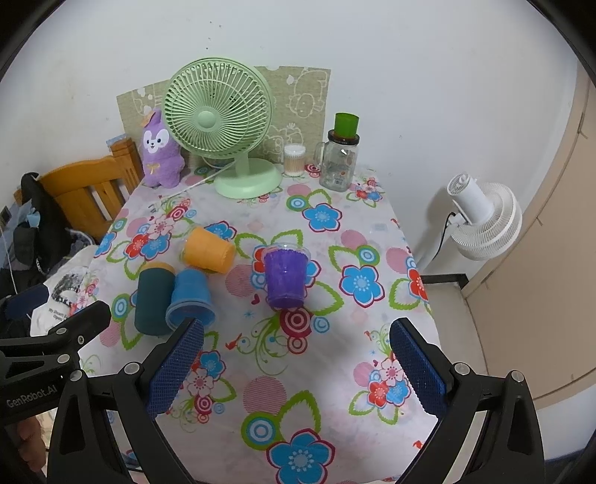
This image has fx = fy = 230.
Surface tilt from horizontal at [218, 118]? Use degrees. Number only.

89

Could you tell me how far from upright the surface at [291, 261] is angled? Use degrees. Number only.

65

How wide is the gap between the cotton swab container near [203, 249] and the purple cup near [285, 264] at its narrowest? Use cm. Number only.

5.7

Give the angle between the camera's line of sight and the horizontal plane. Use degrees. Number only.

48

